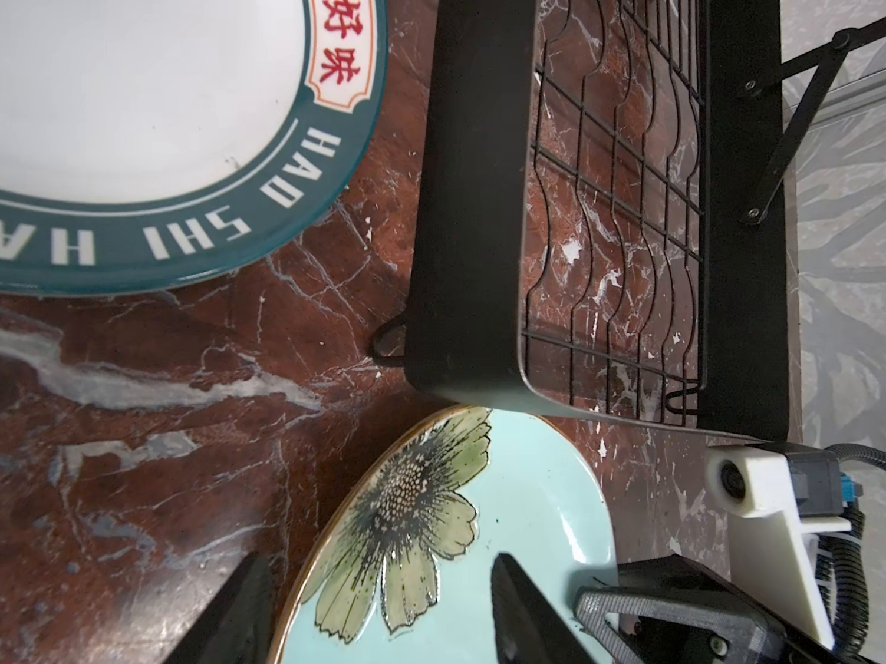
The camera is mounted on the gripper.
How far to the side of the end effector does the lettered plate at <59, 145> lie? In meters, please.
I'd say 0.088 m to the left.
Calculate the tool-frame translation, excluding approach, that aligns the gripper with the lettered-rim plate at <224, 219>. In meters, please.
Jog 0.049 m to the left and 0.067 m up.
Measured only along the gripper's pointing direction, how far away from the fingertips is the lettered plate at <59, 145>? In meters, please.
Around 0.056 m forward.
How should the TCP move vertically in its camera image, up or down, to point straight at the lettered plate at <59, 145>?
I'd say up.
